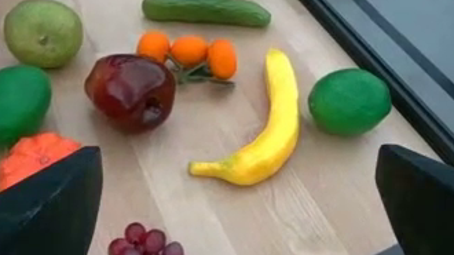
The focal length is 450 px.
Operator: With only rightward moves allowed in the camera's view, which of the darker red fruit located at (119, 247) or the lime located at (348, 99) should be moved to close the gap between them?
Robot: the darker red fruit
Operator: If a scanner moves across this frame left to right, which of the dark red apple or the lime gets scanned earlier?
Robot: the dark red apple
Operator: Reading the camera's view from left to right, is the gripper reached after the dark red apple?
Robot: yes
Operator: If a plan requires the darker red fruit located at (119, 247) to be left of the gripper in the camera view, is that requirement met?
Robot: yes
